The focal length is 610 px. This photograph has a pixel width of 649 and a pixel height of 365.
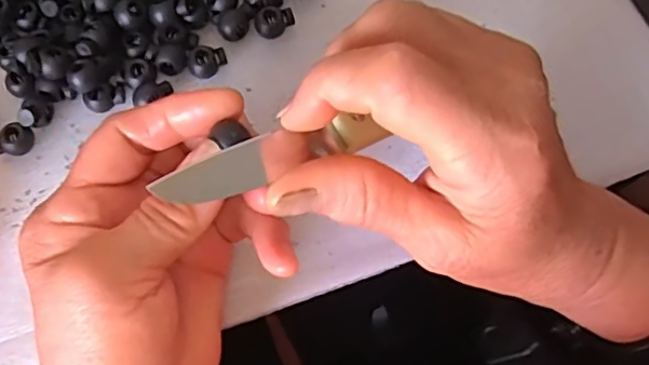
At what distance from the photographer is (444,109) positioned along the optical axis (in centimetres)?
18.3

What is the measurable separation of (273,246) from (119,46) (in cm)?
13.8

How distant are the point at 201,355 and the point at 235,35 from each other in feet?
0.511

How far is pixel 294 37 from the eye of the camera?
307 millimetres

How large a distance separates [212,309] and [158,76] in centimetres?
12.3

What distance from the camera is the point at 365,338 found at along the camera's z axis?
1.515ft

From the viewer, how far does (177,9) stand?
0.289 meters

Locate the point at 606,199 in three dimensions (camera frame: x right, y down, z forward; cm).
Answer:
(11.0, 0.6, 25.4)

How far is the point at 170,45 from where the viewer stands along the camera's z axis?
289 mm

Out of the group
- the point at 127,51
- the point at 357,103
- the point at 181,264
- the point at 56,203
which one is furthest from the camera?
the point at 127,51

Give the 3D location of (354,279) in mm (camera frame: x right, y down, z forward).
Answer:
(13, 42, 271)

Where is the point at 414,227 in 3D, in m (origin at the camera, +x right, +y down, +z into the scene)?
(0.029, 0.015, 0.207)

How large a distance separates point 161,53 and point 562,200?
187 millimetres

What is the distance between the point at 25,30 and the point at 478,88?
0.757 feet

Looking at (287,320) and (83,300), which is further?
(287,320)

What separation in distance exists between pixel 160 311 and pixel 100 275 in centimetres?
2.4

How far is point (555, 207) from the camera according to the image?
0.210m

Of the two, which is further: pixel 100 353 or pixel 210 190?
pixel 210 190

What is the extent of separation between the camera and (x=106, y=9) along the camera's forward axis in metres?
0.289

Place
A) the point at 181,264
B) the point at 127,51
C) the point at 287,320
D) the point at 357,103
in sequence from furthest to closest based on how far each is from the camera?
the point at 287,320 → the point at 127,51 → the point at 181,264 → the point at 357,103

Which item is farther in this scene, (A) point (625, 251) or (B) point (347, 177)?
(A) point (625, 251)

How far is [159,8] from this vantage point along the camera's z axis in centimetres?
28.7

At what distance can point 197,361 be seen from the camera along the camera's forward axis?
0.223 metres
